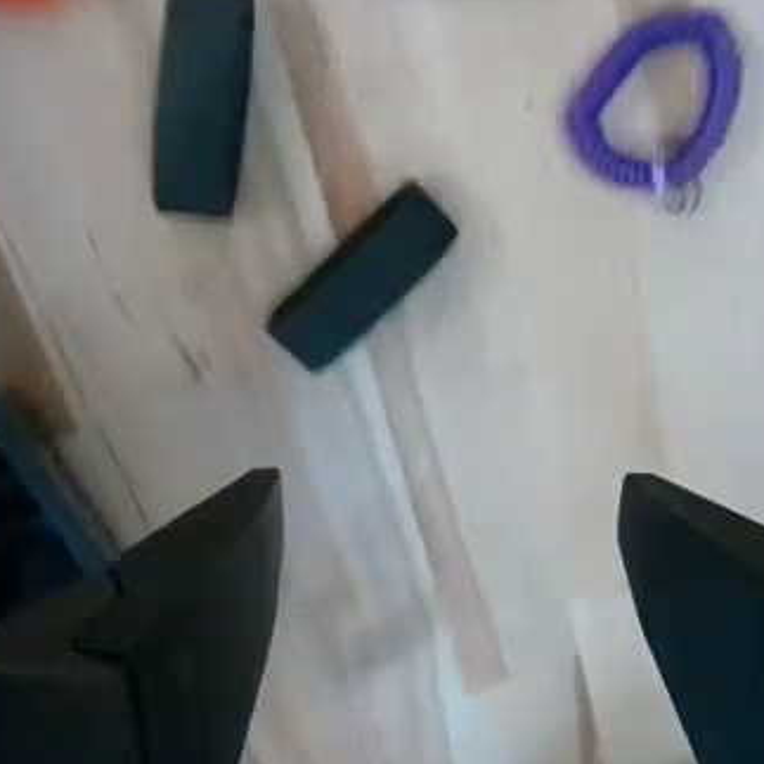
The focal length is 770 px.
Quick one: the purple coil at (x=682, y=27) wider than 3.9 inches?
No
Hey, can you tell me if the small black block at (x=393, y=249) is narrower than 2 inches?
Yes
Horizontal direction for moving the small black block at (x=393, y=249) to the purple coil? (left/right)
right
